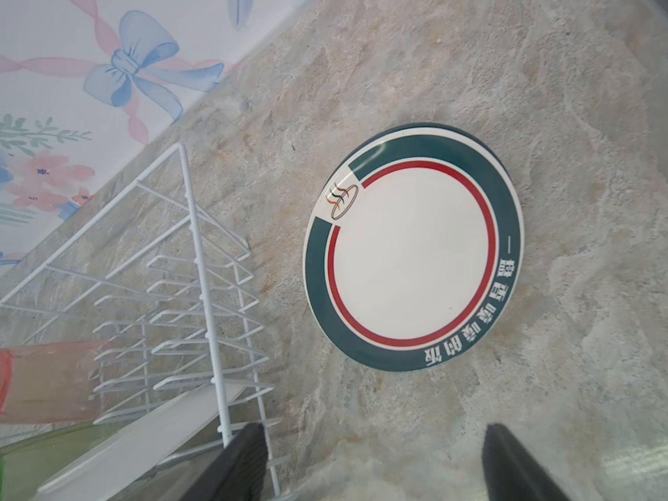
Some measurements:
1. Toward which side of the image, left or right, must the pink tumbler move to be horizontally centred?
Right.
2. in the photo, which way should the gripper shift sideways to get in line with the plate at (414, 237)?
Right.
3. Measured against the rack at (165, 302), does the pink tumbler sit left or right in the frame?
Left.
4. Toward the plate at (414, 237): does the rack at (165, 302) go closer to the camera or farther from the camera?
Closer.
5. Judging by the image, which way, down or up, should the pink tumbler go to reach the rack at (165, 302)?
Up.
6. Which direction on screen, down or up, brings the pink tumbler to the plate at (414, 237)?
Up.
